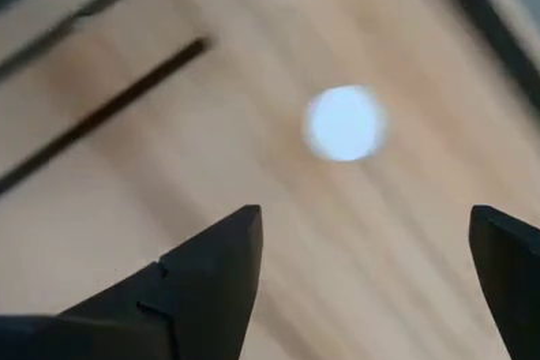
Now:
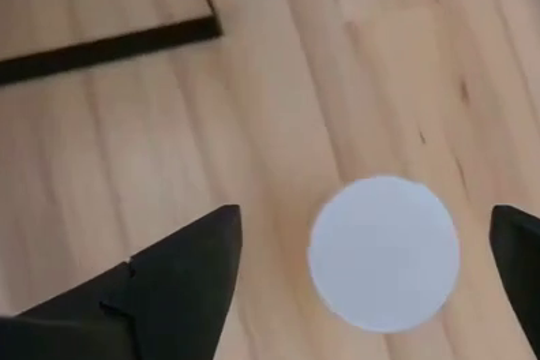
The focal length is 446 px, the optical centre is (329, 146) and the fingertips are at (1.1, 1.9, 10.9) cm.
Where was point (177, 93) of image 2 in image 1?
[200, 90]
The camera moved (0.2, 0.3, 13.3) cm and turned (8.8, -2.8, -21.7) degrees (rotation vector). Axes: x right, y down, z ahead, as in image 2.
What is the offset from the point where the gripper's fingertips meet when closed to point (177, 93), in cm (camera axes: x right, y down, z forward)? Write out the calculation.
In image 1: (200, 90)
Lens distortion: small
With the camera's turn undone = (200, 90) rotated by (-8.8, 2.8, 21.7) degrees = (241, 119)
Shift in x = 241 - 177 = 64 px
Pixels from centre = 241 - 329 = -88 px
Depth = (focal length * move right - pixels from centre * move ahead) / shift = (446 * 0.2 - (-88) * 13.3) / 64 = (89.2 - (-1170.4)) / 64 = 1259.6 / 64 = 19.7 cm
Right of the camera = (x - centre x) * depth / focal length = (177 - 329) * 19.7 / 446 = -6.7 cm
Down from the camera = (y - centre y) * depth / focal length = (93 - 146) * 19.7 / 446 = -2.3 cm
From the fingertips = (right, down, depth) - fingertips = (-6.7, -2.3, 19.7) - (1.1, 1.9, 10.9) = (-7.8, -4.2, 8.8) cm
If I closed now, would that point be between the fingertips? no
